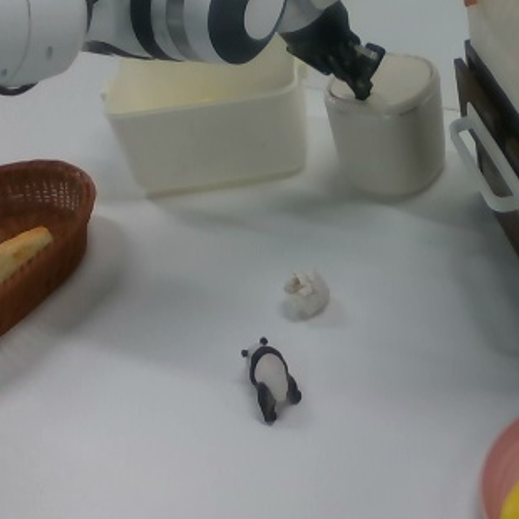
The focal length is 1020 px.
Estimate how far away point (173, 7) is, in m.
0.902
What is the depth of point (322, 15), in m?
1.044
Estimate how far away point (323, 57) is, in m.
1.129
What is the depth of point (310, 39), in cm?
105.4
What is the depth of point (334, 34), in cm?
106.4
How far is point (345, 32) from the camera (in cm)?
107.8
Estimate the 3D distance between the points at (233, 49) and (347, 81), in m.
0.276
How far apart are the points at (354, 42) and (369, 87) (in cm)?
10.1
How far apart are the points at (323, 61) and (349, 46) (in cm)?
5.0
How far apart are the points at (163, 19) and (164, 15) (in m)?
0.004
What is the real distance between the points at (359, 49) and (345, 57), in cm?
2.0
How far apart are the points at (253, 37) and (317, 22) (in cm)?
13.8
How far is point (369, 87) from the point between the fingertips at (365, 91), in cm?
1.6
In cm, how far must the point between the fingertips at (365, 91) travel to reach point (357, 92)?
1.7
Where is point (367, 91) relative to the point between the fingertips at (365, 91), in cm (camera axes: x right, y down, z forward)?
0.3, 0.1, -2.0
